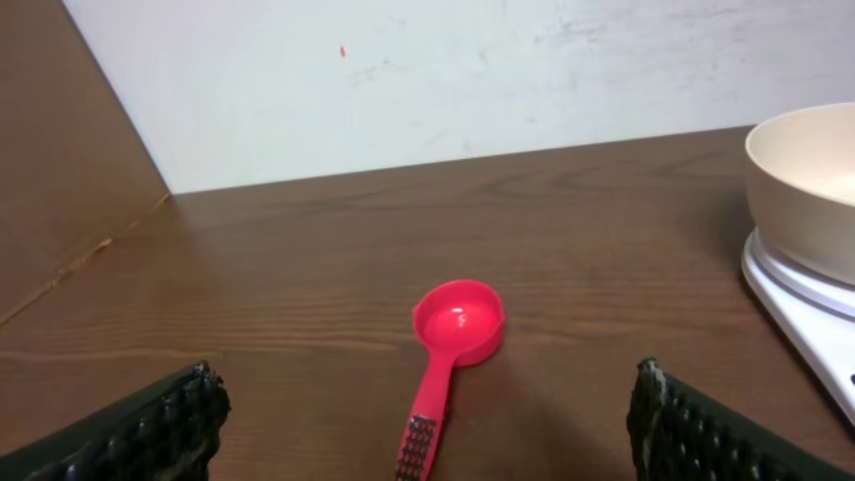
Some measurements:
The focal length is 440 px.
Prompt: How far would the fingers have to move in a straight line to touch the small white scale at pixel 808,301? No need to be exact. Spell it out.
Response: twenty-nine centimetres

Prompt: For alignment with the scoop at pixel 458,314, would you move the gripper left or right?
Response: right

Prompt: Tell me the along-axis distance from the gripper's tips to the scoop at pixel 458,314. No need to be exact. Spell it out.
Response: twenty centimetres

